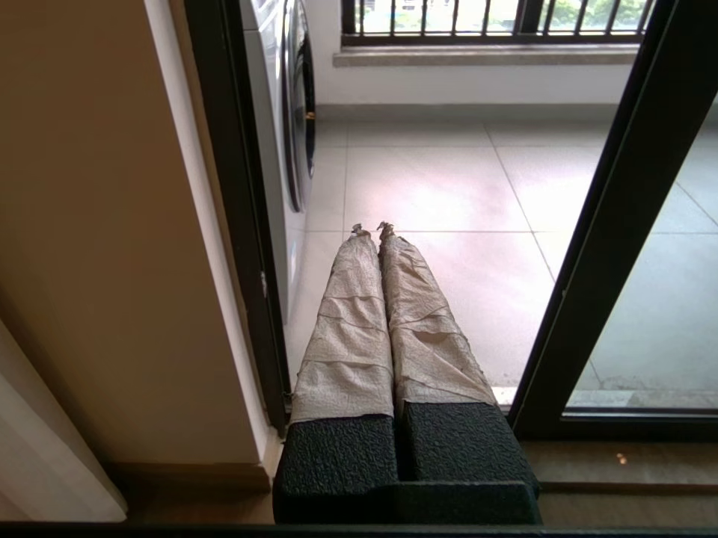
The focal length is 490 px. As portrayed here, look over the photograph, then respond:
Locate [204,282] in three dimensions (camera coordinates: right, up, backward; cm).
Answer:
(-17.0, -1.5, -52.5)

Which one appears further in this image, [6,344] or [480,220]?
[480,220]

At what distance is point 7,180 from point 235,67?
0.235 m

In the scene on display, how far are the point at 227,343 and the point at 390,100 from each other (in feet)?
5.203

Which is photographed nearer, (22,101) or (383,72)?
(22,101)

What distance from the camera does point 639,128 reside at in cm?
54.8

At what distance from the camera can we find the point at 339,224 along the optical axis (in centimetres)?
147.4

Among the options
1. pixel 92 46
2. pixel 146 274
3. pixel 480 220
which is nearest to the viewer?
pixel 92 46

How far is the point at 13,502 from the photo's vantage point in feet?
1.752

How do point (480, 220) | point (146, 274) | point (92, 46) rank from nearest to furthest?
1. point (92, 46)
2. point (146, 274)
3. point (480, 220)

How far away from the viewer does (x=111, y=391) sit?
630 millimetres

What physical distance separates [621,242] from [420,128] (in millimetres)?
1336

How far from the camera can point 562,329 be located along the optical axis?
2.483 ft

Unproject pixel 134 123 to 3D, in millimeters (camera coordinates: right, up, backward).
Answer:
(-192, 124, -405)

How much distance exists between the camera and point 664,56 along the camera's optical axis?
19.68 inches

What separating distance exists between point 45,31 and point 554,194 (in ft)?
5.052

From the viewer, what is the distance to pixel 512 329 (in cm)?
120.4

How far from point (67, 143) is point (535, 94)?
6.297 feet

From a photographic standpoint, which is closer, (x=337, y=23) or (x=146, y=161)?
(x=146, y=161)

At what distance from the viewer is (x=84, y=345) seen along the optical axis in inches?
22.41

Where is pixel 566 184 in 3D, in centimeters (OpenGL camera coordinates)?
(69.2, 28.3, -166.1)

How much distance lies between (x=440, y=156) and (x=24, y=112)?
1508 millimetres

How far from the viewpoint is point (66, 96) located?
1.260ft
